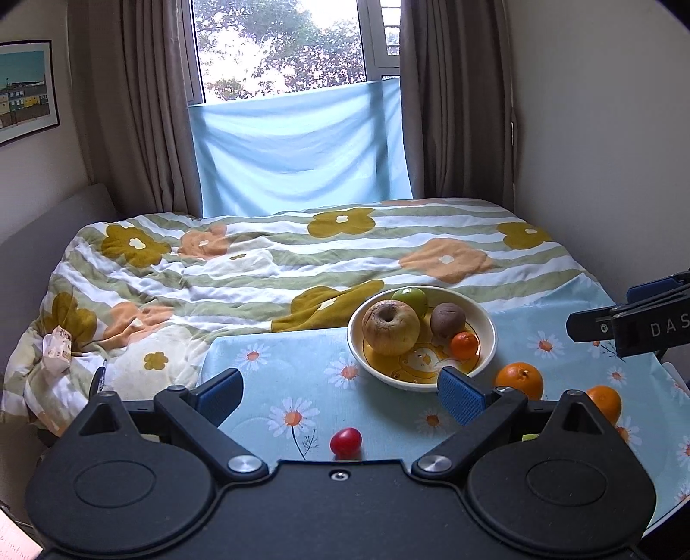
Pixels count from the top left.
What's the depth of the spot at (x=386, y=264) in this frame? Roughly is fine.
about 39 in
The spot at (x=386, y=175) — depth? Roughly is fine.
about 64 in
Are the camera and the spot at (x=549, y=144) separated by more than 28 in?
yes
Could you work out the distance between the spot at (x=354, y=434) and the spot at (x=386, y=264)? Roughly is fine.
about 29 in
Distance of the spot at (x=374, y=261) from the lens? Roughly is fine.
about 40 in
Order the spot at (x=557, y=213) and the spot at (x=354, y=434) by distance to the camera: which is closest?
the spot at (x=354, y=434)
